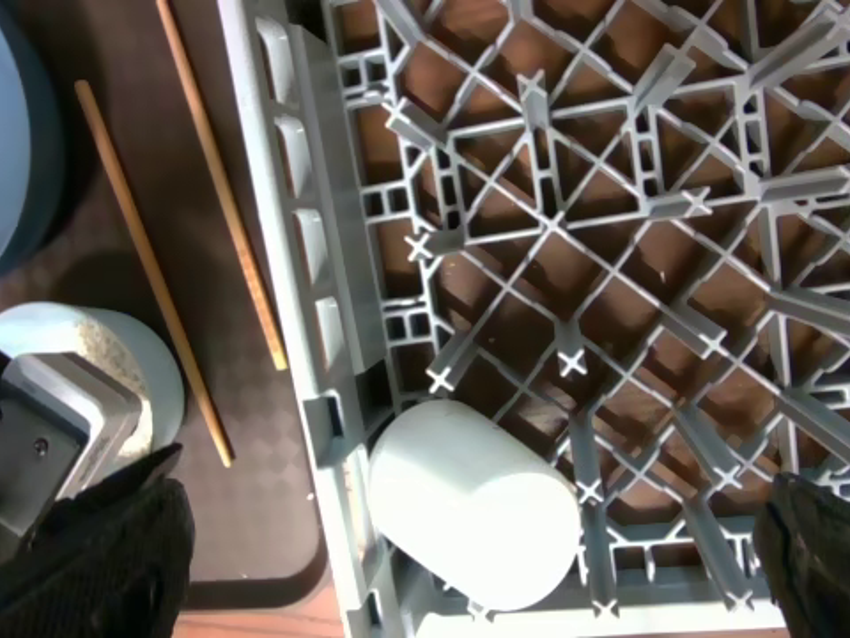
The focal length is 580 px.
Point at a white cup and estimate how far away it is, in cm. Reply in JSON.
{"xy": [471, 505], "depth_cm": 21.4}
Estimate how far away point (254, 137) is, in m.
0.22
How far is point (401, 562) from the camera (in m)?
0.30
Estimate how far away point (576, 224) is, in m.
0.29
